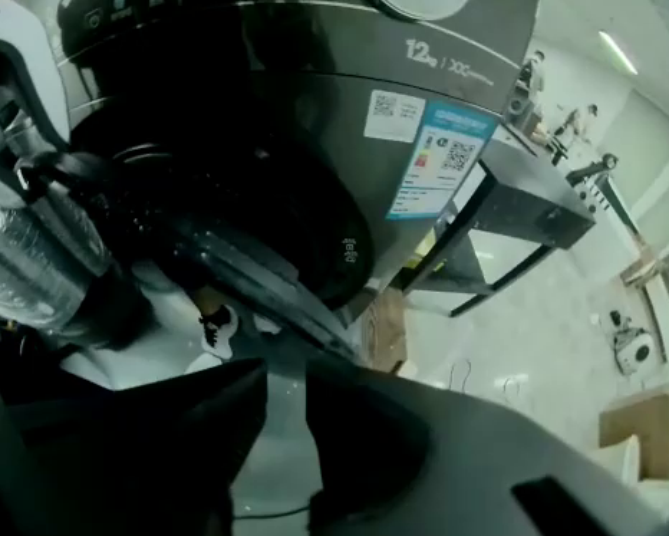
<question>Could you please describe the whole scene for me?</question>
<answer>A large dark front-loading washing machine with its round door open fills much of the view, with white and blue labels stuck on its front. To the right are a dark metal frame, a pale shiny floor and some cardboard, with people in the background. Dark gripper jaws reach in from the bottom edge.</answer>
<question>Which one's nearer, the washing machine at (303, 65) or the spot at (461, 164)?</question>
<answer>washing machine at (303, 65)</answer>
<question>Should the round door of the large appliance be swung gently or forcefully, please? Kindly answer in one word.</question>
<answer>Gently</answer>
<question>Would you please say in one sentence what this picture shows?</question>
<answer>It shows a close, tilted view of a dark washing machine with its door open in a bright indoor room, with gripper jaws at the bottom edge.</answer>
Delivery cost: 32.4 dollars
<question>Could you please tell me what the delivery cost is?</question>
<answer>The delivery cost is 32.4 dollars.</answer>
